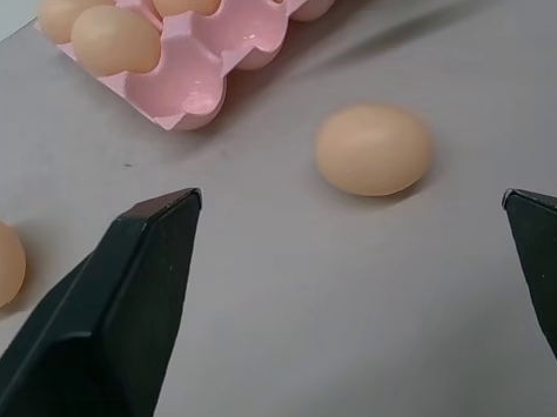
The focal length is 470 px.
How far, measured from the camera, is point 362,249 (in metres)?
0.183

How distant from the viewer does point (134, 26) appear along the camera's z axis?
0.232 m

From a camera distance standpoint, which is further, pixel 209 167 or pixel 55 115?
pixel 55 115

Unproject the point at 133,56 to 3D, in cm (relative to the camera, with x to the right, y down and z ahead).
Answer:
(-7.2, -7.6, 23.0)

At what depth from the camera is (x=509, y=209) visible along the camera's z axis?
0.099 meters

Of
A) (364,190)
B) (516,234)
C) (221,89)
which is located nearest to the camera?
(516,234)

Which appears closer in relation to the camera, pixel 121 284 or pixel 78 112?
pixel 121 284

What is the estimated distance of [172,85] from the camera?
0.237 meters

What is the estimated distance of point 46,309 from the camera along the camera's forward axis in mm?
66

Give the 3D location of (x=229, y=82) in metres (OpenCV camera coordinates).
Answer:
(-0.026, -0.069, 0.251)

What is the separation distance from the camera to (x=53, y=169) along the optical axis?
0.245 metres

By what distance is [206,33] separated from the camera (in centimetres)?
23.6

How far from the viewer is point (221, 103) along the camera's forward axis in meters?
0.223

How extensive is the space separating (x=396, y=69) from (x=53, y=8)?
18.5 centimetres

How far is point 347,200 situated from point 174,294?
0.123 m

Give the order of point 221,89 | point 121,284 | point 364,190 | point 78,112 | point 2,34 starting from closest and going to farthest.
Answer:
1. point 121,284
2. point 364,190
3. point 221,89
4. point 78,112
5. point 2,34

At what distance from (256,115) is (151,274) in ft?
0.561

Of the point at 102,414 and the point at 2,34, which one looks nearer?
the point at 102,414

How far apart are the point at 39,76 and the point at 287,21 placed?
0.166 m

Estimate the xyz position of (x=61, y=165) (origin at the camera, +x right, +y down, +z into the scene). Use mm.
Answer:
(-112, -23, 246)

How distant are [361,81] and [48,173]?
6.59 inches

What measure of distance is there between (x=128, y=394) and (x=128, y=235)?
0.023 m

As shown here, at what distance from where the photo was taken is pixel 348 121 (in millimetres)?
179
